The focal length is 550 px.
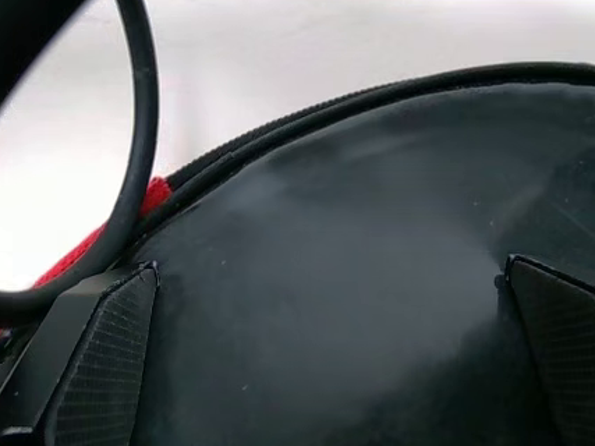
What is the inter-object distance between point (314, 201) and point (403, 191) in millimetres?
21

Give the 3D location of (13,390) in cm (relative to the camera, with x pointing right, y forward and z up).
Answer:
(-3.2, 6.0, -1.9)

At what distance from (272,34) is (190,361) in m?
0.11

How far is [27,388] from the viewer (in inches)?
2.39

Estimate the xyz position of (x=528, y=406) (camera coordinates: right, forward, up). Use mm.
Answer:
(39, 94, -31)

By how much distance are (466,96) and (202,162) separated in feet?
0.21

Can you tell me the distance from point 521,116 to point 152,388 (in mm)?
102

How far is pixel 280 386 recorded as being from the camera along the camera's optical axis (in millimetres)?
97

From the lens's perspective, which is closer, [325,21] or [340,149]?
[340,149]

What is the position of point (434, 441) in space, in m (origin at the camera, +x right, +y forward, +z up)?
(0.023, 0.093, -0.037)

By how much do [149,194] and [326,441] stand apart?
2.32 inches

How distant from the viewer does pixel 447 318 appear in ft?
0.35

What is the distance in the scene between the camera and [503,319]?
0.10m

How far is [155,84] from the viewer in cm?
14.1

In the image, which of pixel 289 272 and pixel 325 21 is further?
pixel 325 21

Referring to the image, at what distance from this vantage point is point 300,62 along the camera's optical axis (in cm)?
16.2

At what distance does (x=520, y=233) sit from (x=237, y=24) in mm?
107

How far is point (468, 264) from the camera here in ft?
0.36

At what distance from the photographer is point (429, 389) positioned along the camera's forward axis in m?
0.10

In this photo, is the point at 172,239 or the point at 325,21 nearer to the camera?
the point at 172,239

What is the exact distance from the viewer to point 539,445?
3.58 inches
